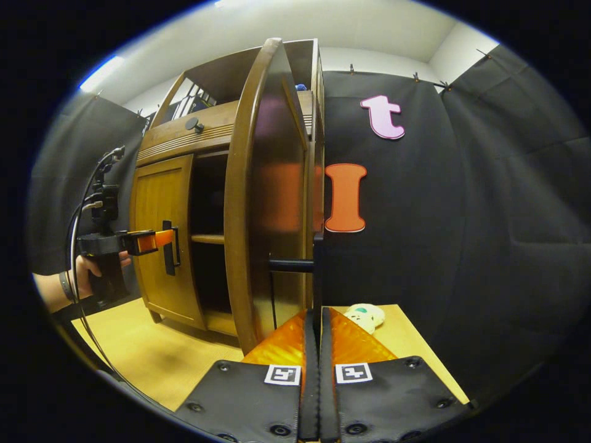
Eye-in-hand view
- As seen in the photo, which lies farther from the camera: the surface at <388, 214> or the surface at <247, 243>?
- My answer is the surface at <388, 214>.
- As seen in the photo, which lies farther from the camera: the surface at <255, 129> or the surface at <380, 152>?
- My answer is the surface at <380, 152>.
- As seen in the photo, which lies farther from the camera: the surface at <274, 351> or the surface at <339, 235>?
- My answer is the surface at <339, 235>.
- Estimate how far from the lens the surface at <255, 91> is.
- The surface at <255, 91> sits about 10.2 centimeters away.
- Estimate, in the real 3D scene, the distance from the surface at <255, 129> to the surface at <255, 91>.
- Around 3.5 centimeters, point to point.
